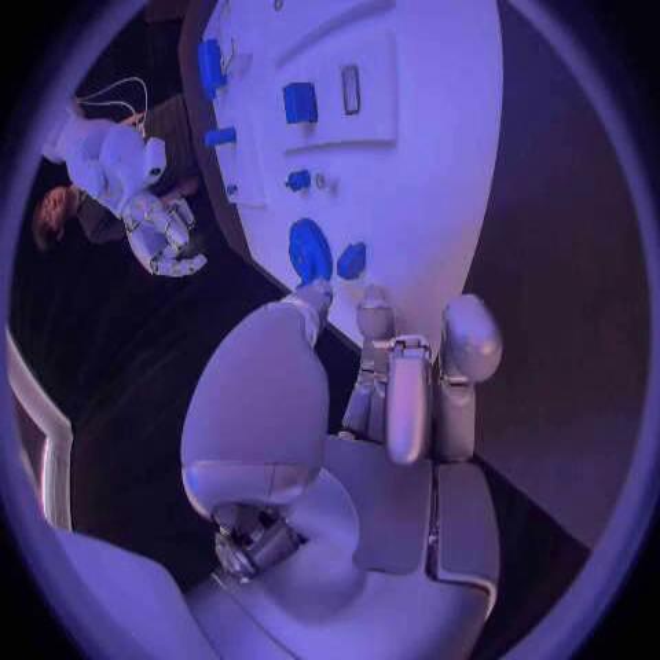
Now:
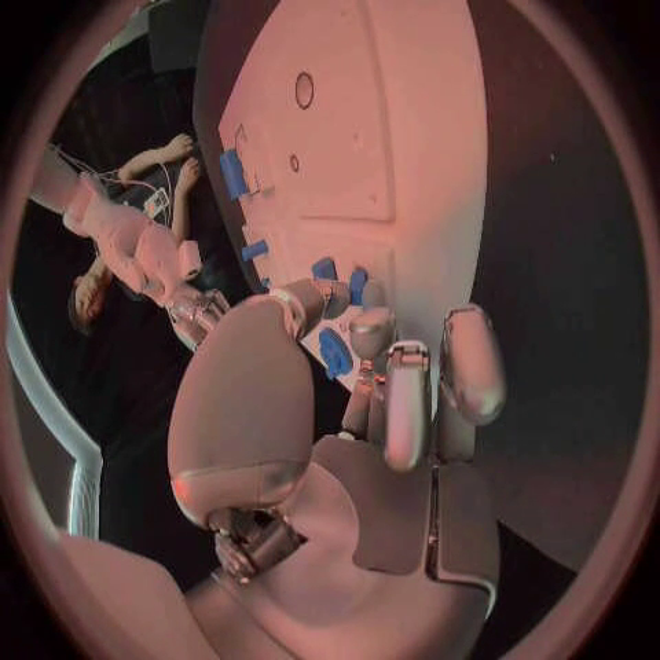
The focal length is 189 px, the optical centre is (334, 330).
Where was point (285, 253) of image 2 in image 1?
[256, 133]
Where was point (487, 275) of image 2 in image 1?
moved
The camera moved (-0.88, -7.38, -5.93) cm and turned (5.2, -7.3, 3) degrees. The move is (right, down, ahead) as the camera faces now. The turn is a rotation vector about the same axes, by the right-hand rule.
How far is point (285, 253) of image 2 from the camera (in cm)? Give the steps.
Match in image 1: (256, 133)
Lens distortion: too large to triangulate
Depth ≈ 23.9 cm
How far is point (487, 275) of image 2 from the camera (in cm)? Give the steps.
Match in image 1: it moved, so can't triangulate
Depth ≈ 8.0 cm
